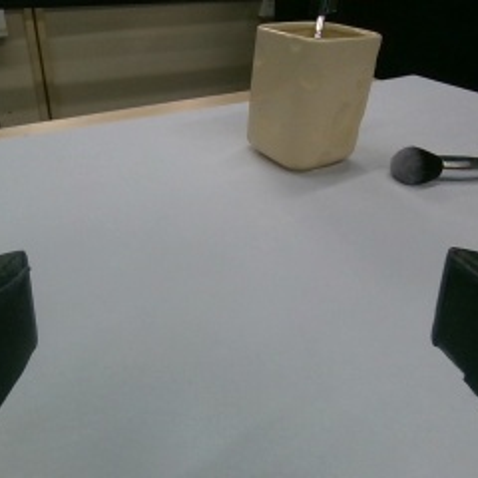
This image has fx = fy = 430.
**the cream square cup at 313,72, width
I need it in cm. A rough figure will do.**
Approximately 9 cm

